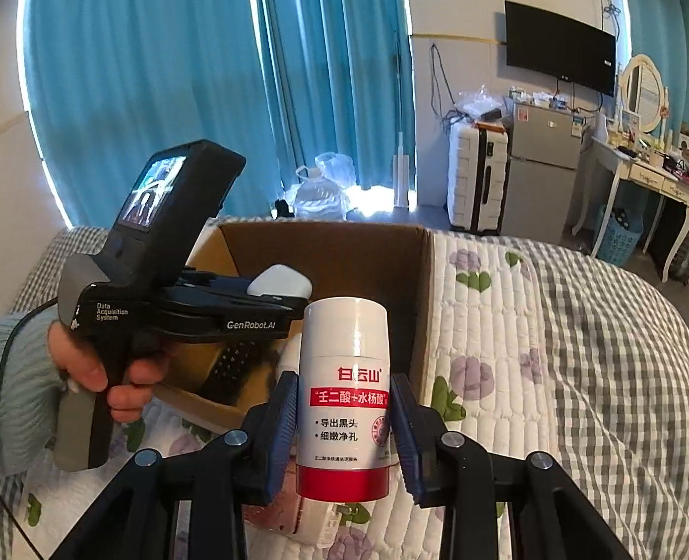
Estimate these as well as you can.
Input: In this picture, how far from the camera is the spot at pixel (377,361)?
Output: The z-distance from the camera to the spot at pixel (377,361) is 10.4 centimetres.
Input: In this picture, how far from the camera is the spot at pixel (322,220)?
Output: The z-distance from the camera to the spot at pixel (322,220) is 28.7 centimetres.
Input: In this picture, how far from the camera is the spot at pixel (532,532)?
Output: The z-distance from the camera to the spot at pixel (532,532) is 3.9 centimetres.
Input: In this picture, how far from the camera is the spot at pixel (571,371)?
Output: The z-distance from the camera to the spot at pixel (571,371) is 25.4 centimetres.
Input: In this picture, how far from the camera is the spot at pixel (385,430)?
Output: The z-distance from the camera to the spot at pixel (385,430) is 9.6 centimetres.
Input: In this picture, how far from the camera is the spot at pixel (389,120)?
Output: The z-distance from the camera to the spot at pixel (389,120) is 180.6 centimetres.
